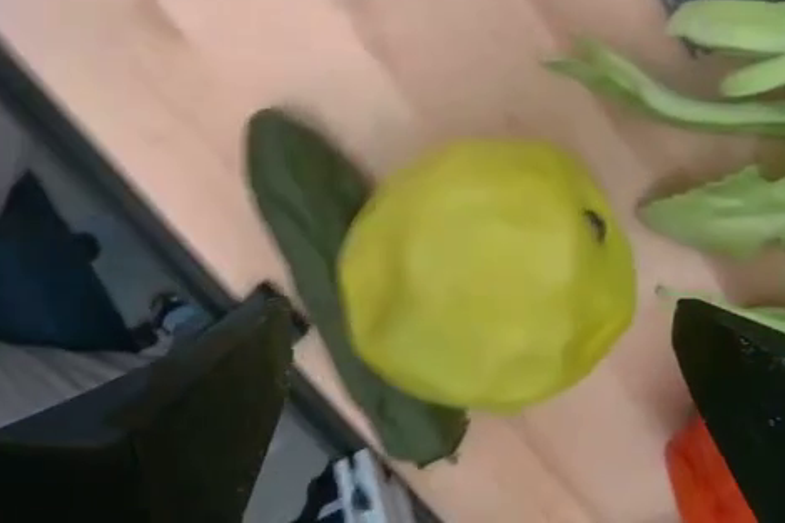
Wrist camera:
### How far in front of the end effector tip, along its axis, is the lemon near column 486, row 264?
1.2 centimeters

